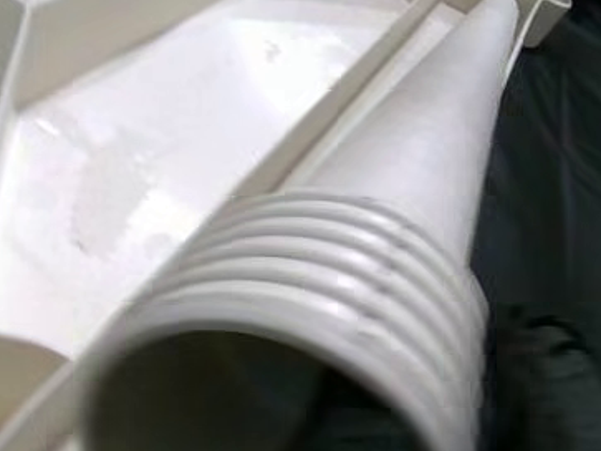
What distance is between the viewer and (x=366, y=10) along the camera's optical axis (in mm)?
340

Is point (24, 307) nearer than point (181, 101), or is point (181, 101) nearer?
point (24, 307)

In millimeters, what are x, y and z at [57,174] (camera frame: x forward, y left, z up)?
(180, 60, 12)

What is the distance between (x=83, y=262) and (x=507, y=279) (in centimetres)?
15.6

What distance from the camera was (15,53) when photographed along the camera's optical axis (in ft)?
0.62

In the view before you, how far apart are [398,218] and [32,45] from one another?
0.471 feet

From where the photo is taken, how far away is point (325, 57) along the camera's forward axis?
28.6 centimetres

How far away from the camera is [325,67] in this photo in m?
0.28

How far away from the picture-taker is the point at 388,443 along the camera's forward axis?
60 mm

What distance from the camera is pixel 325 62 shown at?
283 mm

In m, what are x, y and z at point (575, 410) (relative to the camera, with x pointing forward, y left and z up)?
(0.064, -0.028, -0.019)

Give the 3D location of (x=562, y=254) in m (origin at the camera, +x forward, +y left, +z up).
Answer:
(0.276, -0.111, -0.012)

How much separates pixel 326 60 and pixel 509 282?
0.12 metres

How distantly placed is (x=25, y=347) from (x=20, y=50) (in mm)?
96

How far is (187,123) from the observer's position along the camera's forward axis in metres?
0.22

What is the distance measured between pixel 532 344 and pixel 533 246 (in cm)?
20.6

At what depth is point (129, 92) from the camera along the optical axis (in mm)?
215

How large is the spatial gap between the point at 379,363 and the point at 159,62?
188 mm

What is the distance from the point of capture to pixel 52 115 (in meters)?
0.20
